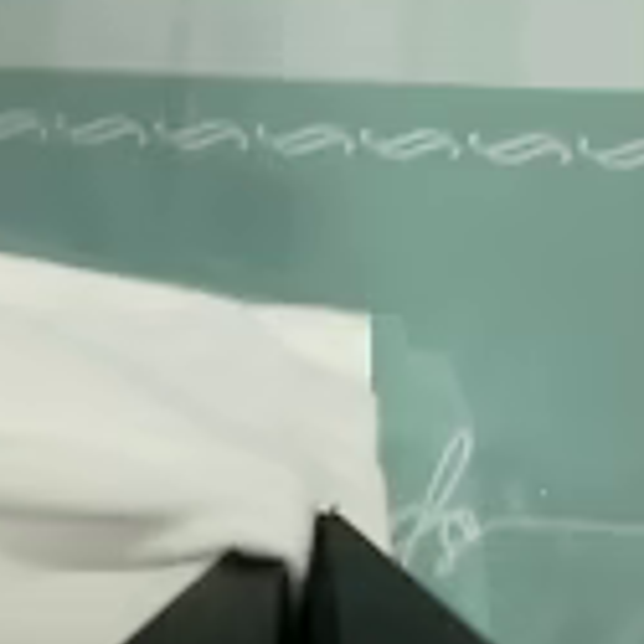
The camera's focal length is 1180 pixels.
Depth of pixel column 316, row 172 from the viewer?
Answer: ~41.1 cm.
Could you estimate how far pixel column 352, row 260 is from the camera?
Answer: ~40.8 cm.
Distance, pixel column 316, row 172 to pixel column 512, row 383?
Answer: ~9.9 cm.
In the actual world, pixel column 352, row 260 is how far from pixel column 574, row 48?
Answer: ~10.3 cm.
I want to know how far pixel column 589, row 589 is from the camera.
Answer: ~39.6 cm.
